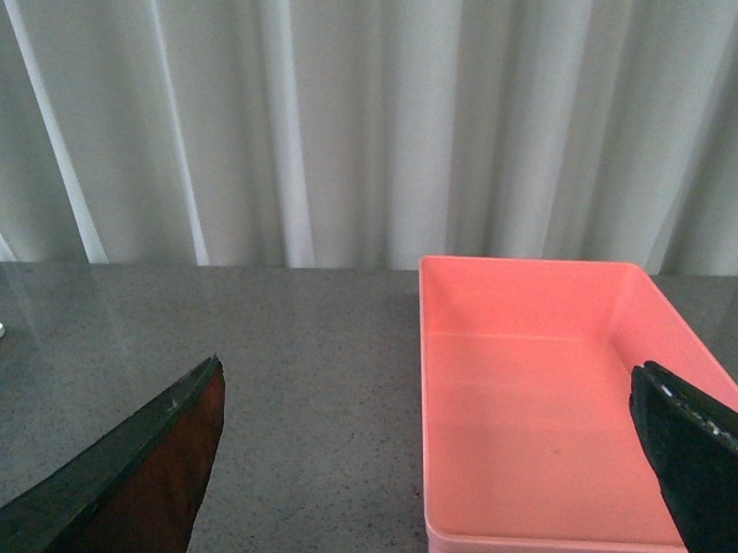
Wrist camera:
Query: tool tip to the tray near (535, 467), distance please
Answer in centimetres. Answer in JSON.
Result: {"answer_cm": 38.5}
